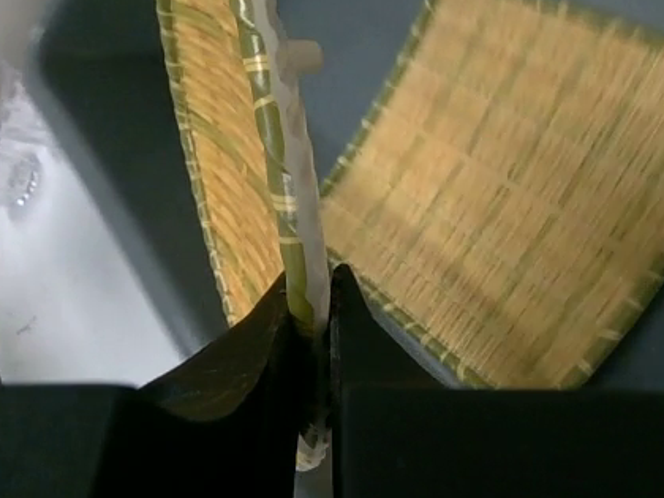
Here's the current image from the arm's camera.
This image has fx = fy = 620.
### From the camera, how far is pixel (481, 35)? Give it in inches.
About 14.2 in.

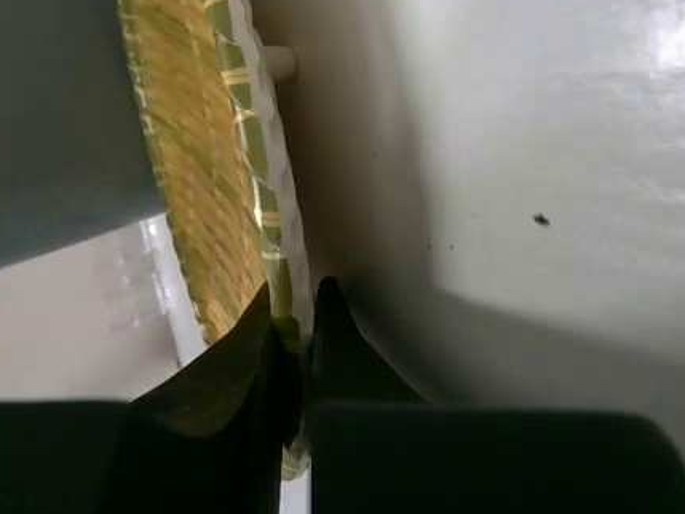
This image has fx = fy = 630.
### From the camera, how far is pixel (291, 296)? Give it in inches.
About 4.3 in.

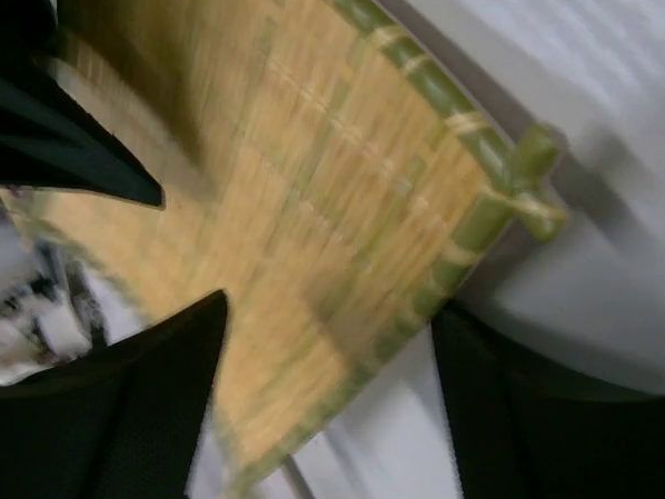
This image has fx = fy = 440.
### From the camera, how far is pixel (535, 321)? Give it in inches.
About 4.7 in.

